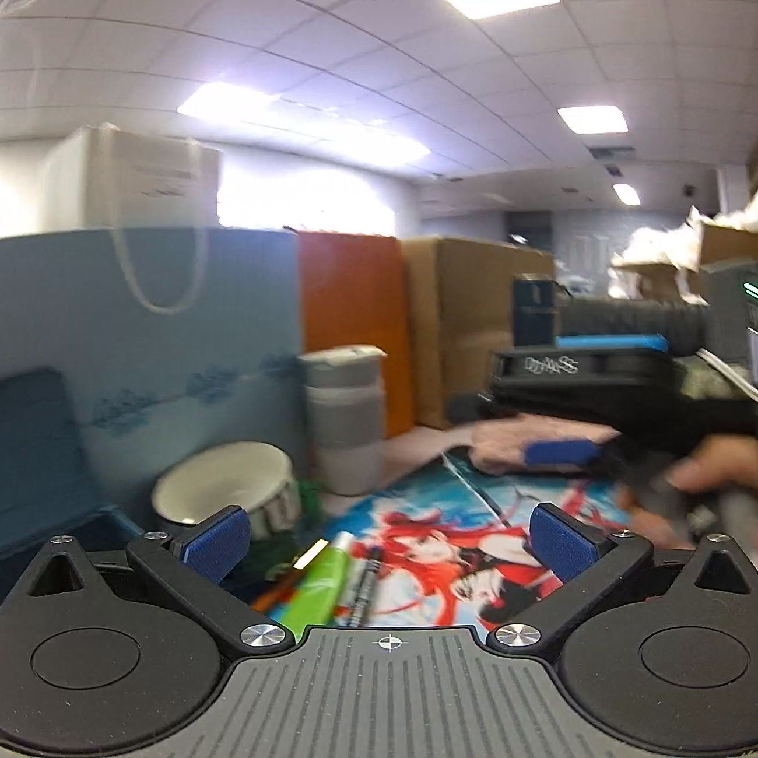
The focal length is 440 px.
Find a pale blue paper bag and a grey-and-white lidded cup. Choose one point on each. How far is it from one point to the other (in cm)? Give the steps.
Pale blue paper bag: pixel (118, 327), depth: about 26.9 cm
Grey-and-white lidded cup: pixel (346, 417), depth: about 42.2 cm
Gap in the image plane: about 17.1 cm
Depth gap = 42.2 - 26.9 = 15.3 cm
Total distance = sqrt(gap in the image plane^2 + depth gap^2) = sqrt(17.1^2 + 15.3^2) = 22.9 cm
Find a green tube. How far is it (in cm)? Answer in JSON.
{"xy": [319, 589], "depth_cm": 27.7}
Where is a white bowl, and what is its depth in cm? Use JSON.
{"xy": [228, 484], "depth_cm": 32.5}
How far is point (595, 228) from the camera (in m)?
5.375
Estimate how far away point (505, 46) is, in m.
2.142
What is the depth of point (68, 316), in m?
0.233
